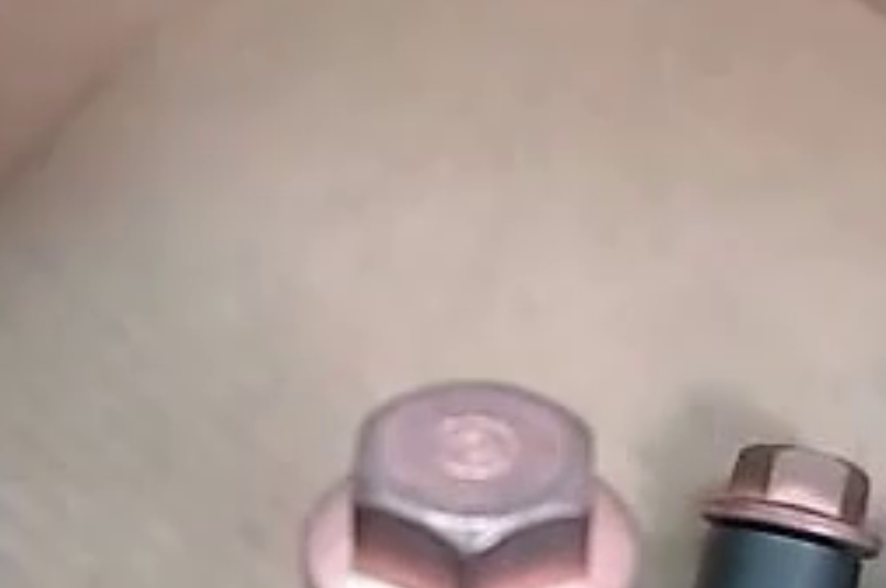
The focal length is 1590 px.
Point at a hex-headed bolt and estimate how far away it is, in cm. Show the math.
Pixel: (782, 484)
Edges: (729, 476), (865, 508)
Apparent span = sqrt((865 - 729)^2 + (508 - 476)^2) = 140 px
Physical span ≈ 1.6 cm
Depth = focal length * physical span / apparent span = 1590 * 1.6 / 140 = 18.2 cm
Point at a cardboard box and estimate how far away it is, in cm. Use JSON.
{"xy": [611, 43], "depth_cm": 21.2}
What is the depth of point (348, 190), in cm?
20.9
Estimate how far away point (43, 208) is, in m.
0.210
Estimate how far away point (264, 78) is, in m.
0.211
